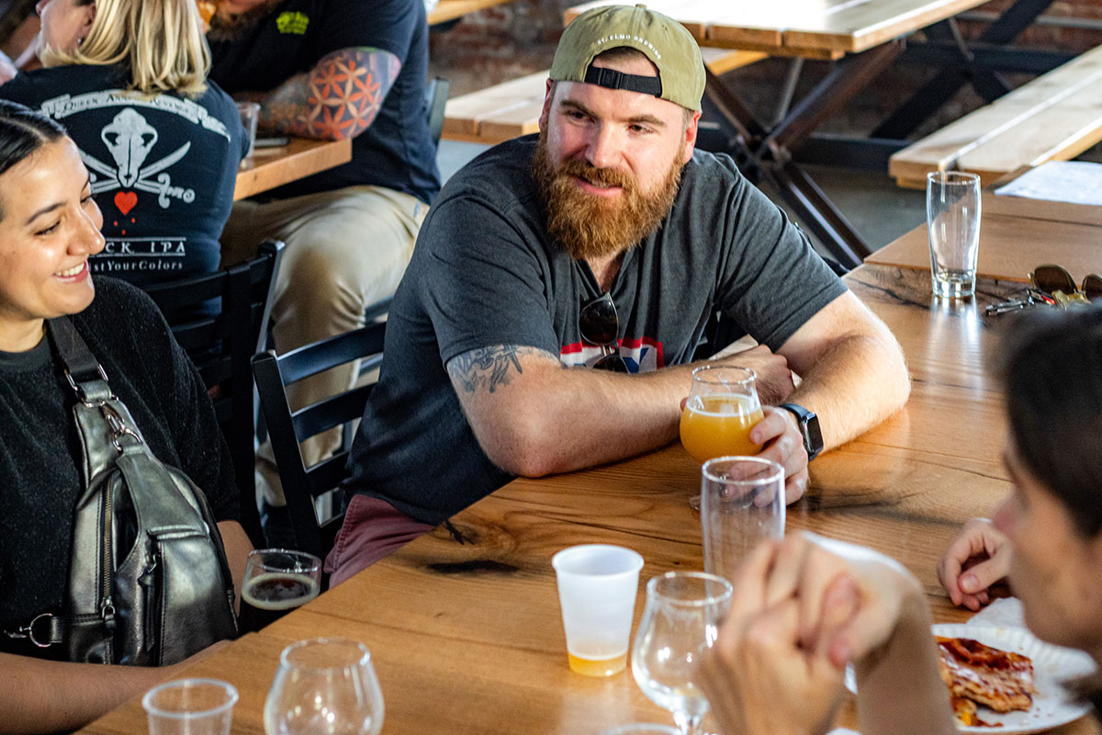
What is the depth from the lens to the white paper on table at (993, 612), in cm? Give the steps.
Edges: (967, 621), (1025, 624)
Physical size across the line of sight ≈ 6.1 cm
Size in pixels = √((1025 - 967)² + (624 - 621)²) = 58 px
Focal length ≈ 1220 px
Distance from the camera = focal length × physical size / size in pixels = 1220 × 6.1 / 58 = 128.3 cm
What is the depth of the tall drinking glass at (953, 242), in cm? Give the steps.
Edges: (953, 171), (953, 298)
Physical size across the line of sight ≈ 24.6 cm
Size in pixels = 298 - 171 = 127 px
Distance from the camera = focal length × physical size / size in pixels = 1220 × 24.6 / 127 = 236.3 cm
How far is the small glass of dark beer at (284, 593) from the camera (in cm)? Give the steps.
Edges: (256, 549), (255, 631)
Physical size across the line of sight ≈ 9.9 cm
Size in pixels = √((256 - 255)² + (631 - 549)²) = 82 px
Distance from the camera = focal length × physical size / size in pixels = 1220 × 9.9 / 82 = 147.3 cm
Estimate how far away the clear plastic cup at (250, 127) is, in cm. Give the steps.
Edges: (242, 101), (251, 155)
Physical size across the line of sight ≈ 14.4 cm
Size in pixels = √((251 - 242)² + (155 - 101)²) = 55 px
Distance from the camera = focal length × physical size / size in pixels = 1220 × 14.4 / 55 = 319.4 cm
